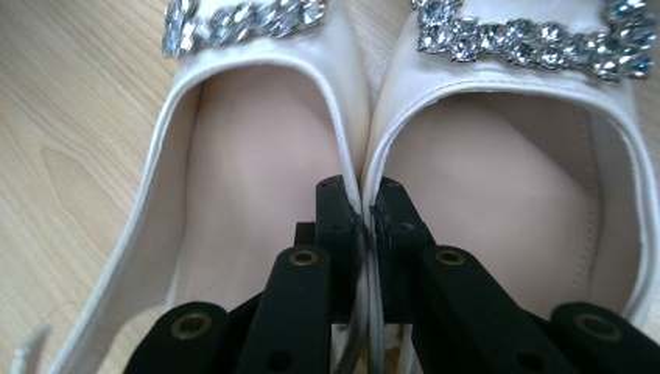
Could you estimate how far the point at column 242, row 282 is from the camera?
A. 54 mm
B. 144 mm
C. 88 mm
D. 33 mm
B. 144 mm
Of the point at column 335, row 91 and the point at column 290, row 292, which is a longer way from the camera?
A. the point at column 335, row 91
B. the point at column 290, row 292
A. the point at column 335, row 91
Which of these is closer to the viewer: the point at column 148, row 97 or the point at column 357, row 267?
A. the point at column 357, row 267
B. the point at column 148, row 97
A. the point at column 357, row 267
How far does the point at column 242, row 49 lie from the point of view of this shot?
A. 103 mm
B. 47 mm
A. 103 mm
